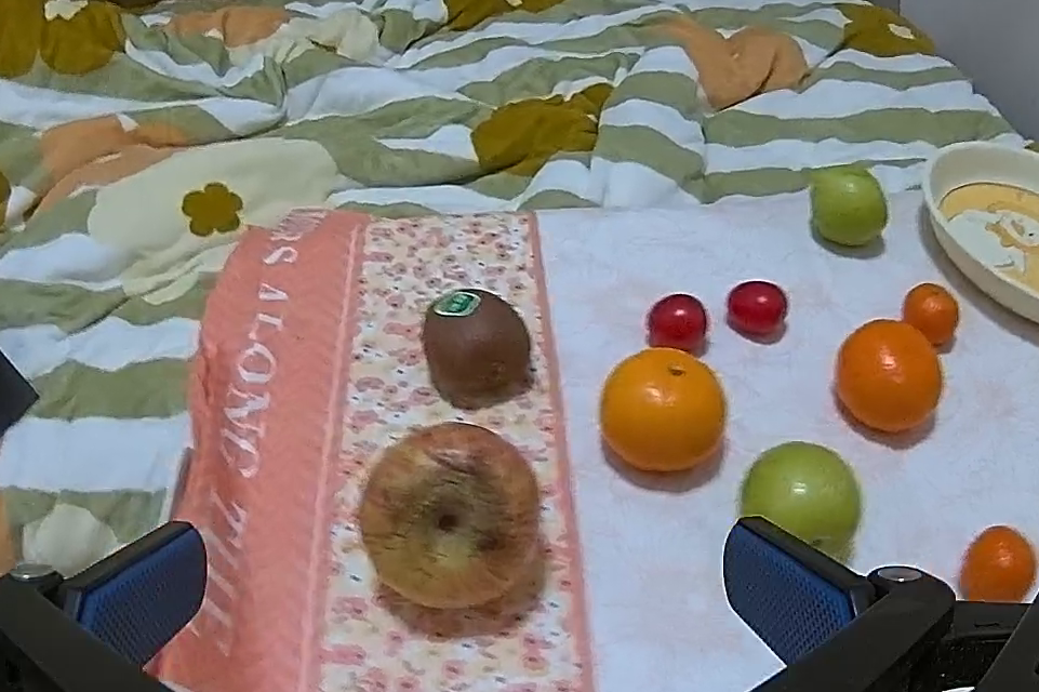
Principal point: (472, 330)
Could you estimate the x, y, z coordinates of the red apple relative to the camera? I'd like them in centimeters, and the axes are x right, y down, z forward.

(-0.7, 6.1, 29.1)

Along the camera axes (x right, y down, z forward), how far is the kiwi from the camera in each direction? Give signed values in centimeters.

(0.4, 0.0, 38.9)

